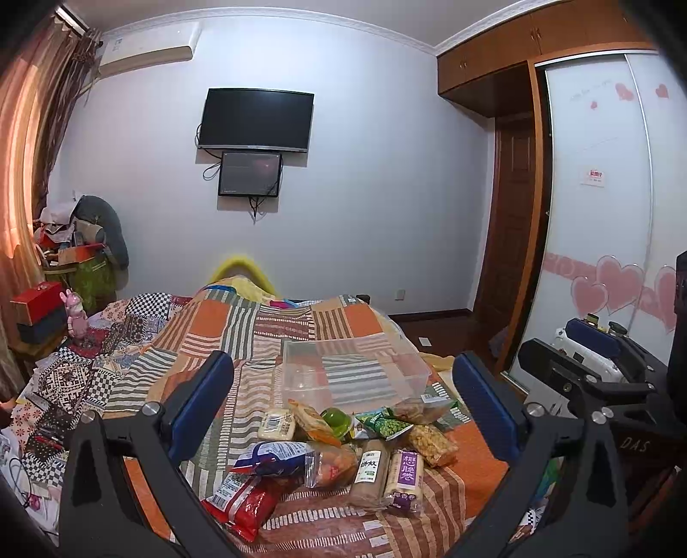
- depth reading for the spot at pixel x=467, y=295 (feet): 7.7
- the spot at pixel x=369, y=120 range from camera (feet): 5.3
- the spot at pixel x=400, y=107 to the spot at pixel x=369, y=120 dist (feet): 1.0
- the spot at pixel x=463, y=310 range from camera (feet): 7.7
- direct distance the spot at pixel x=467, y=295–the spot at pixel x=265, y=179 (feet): 6.7
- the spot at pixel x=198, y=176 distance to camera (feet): 4.6
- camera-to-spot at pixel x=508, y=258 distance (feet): 6.2
